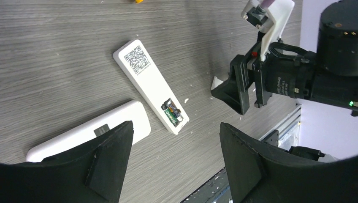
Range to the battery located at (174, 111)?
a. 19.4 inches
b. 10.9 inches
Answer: b
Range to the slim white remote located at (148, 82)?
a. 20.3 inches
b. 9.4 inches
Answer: b
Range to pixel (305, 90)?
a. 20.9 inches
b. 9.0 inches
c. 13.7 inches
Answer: b
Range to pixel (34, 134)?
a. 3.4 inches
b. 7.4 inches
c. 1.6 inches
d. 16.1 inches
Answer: b
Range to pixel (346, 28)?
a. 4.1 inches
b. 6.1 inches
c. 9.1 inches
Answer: b
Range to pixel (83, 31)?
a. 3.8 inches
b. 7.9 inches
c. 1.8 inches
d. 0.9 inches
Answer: b
